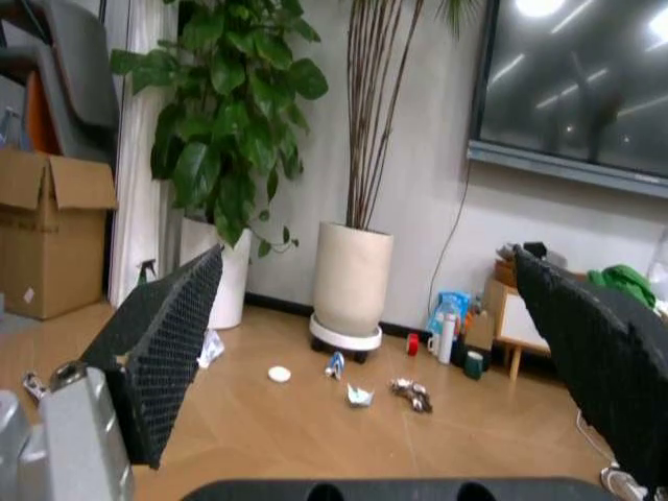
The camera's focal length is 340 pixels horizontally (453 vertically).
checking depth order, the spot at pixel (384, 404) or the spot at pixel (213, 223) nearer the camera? The spot at pixel (384, 404).
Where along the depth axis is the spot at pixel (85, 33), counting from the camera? About 1.80 meters.
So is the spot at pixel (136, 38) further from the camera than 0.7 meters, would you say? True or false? True.
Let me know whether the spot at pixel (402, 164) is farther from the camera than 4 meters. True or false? False.
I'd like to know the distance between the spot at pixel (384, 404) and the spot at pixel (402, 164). About 1.15 meters.
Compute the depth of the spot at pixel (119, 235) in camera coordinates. About 1.70 meters.
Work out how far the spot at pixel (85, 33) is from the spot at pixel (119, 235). About 0.87 meters.
